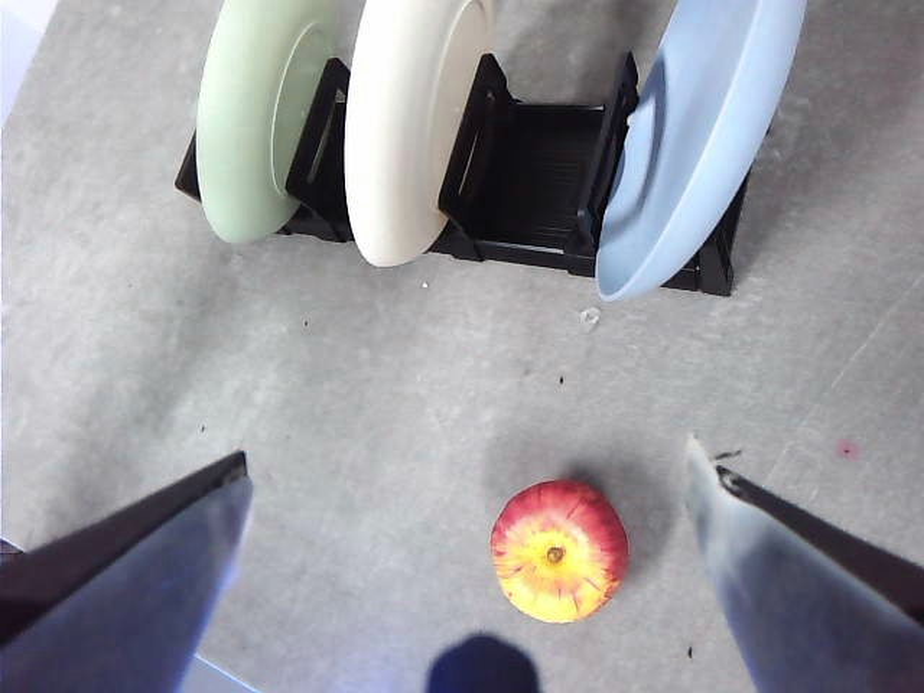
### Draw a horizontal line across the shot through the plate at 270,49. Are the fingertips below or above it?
below

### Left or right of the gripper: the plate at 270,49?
left

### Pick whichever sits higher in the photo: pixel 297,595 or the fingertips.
the fingertips

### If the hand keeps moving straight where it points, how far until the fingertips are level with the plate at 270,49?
11.5 inches

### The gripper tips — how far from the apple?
8.2 inches

